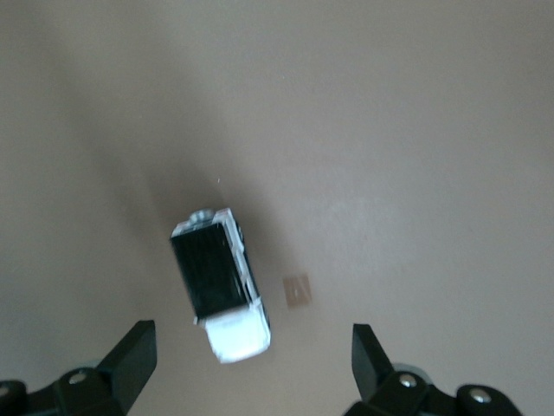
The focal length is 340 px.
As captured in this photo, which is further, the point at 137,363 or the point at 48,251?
the point at 48,251

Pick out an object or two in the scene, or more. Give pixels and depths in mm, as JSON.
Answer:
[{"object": "toy", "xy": [218, 282], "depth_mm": 257}]

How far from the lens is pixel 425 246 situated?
0.30 meters

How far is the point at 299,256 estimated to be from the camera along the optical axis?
0.999 feet

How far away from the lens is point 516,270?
30.8cm

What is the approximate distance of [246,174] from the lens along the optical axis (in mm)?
299

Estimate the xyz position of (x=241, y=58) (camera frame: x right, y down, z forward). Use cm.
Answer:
(-3.3, -13.2, 29.3)

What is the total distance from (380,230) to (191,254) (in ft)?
0.55

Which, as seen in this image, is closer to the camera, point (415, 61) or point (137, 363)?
point (137, 363)

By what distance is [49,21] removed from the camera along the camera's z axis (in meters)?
0.29

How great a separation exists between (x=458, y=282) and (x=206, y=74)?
29.5cm

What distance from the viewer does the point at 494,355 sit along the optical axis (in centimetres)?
31.2

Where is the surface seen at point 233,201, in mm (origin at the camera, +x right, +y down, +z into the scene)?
(-41, -7, 301)

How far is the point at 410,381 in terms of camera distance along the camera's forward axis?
102 millimetres

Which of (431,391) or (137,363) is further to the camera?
(137,363)

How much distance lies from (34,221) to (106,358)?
24.5 cm

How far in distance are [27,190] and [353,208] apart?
0.960ft

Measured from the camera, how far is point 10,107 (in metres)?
0.29
